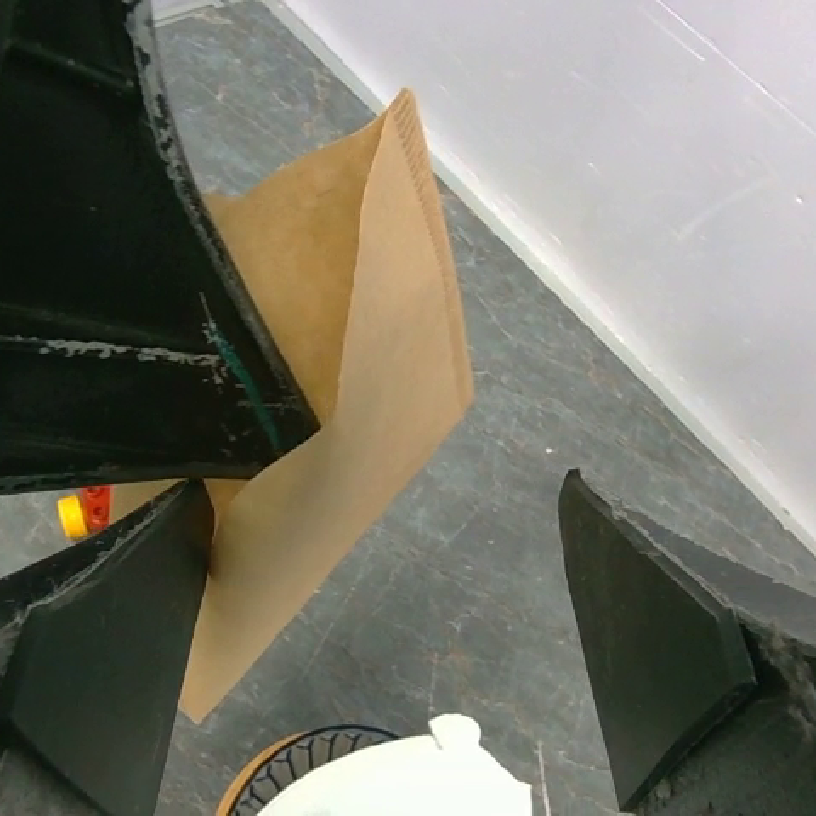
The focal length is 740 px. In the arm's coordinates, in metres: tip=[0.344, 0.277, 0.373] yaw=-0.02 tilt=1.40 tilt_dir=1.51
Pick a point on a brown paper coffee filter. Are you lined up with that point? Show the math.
Brown paper coffee filter: pixel (356, 374)
Going straight down, the gripper lands at: (372, 513)
Gap right in the picture ≈ -0.009 m
Gap up in the picture ≈ 0.019 m
Picture right, in the arm's axes = (cos(yaw), sin(yaw)) = (cos(-0.02), sin(-0.02)) = (1.000, -0.020)
Picture up, in the arm's axes = (-sin(yaw), cos(yaw)) = (0.020, 1.000)
Move = gap right · picture right + gap up · picture up = -0.009 · (1.000, -0.020) + 0.019 · (0.020, 1.000) = (-0.009, 0.019) m
Goal = tip + move = (0.344, 0.277) + (-0.009, 0.019) = (0.335, 0.296) m
Distance to move = √((-0.009)² + 0.019²) = 0.021 m
Lined up (within 0.02 m)? 0.021 ≥ 0.02, so no
